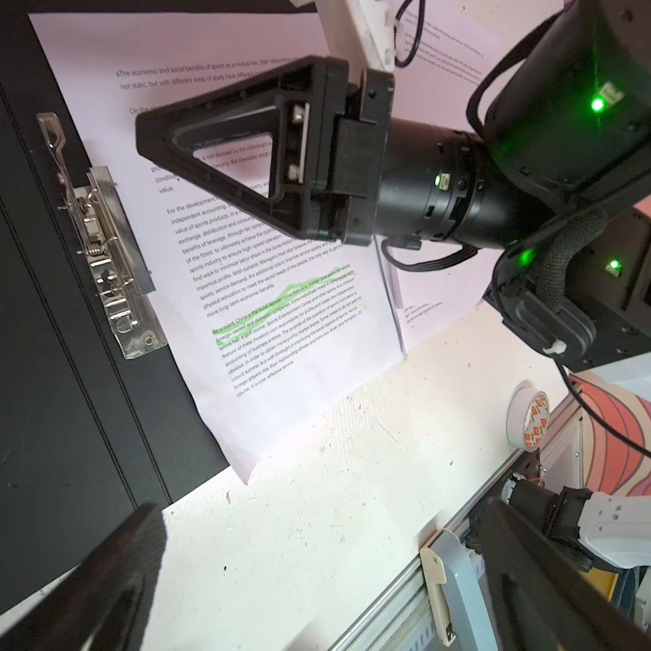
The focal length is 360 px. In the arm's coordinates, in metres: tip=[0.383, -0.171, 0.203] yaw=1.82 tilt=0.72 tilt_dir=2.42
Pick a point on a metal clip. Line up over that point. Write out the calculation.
Metal clip: at (116, 265)
Where the gripper would land: (148, 380)
Offset right in the picture ≈ -0.017 m
Offset up in the picture ≈ 0.071 m
Picture right, in the arm's axes = (cos(yaw), sin(yaw)) = (cos(1.82), sin(1.82)) = (-0.247, 0.969)
Picture up, in the arm's axes = (-sin(yaw), cos(yaw)) = (-0.969, -0.247)
Move = offset right × picture right + offset up × picture up = -0.017 × (-0.247, 0.969) + 0.071 × (-0.969, -0.247) = (-0.065, -0.034) m
New position = tip + move = (0.383, -0.171) + (-0.065, -0.034) = (0.318, -0.205) m
Length of the move = √((-0.065)² + (-0.034)²) = 0.073 m
Lined up before moving (within 0.02 m)? 0.073 ≥ 0.02, so no
